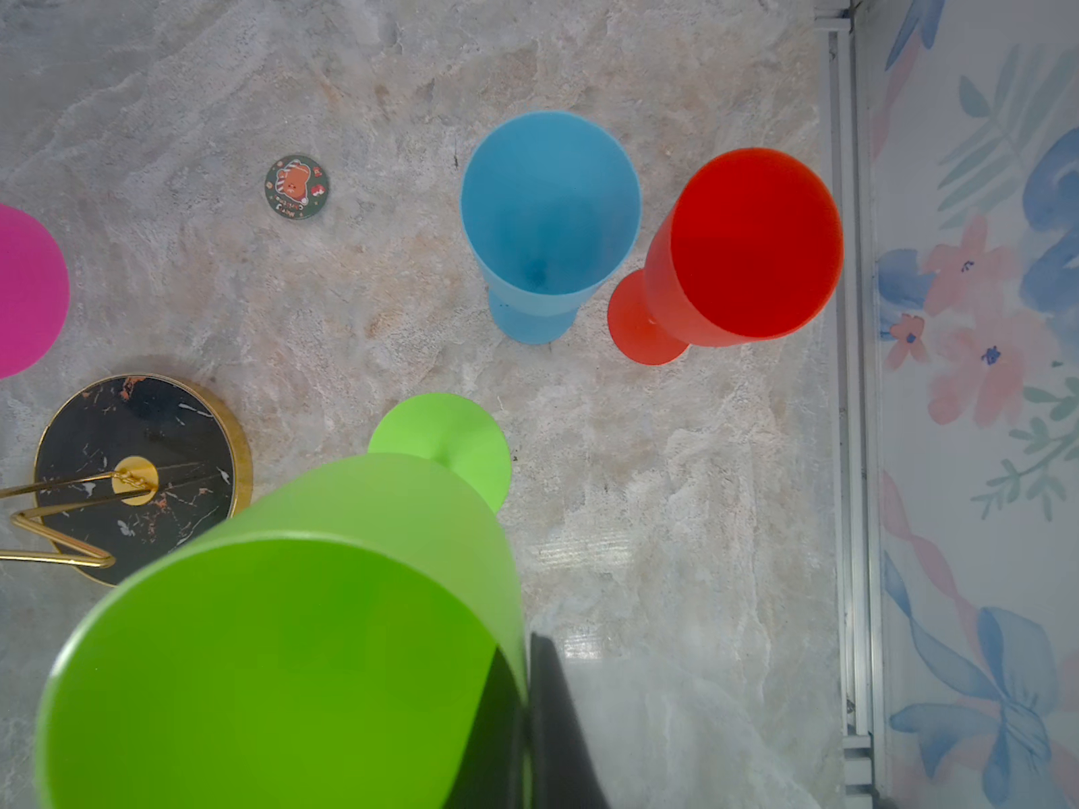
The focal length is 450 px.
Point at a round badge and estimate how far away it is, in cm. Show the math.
Location: (296, 187)
Opposite edges: (273, 164), (319, 209)
Size in the image = √((319 − 273)² + (209 − 164)²) = 64 px
True size ≈ 5.0 cm
Distance from the camera = focal length × true size ÷ size in the image = 450 × 5.0 ÷ 64 = 35.2 cm
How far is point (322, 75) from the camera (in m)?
0.377
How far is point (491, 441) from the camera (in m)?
0.239
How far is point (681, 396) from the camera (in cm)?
38.3
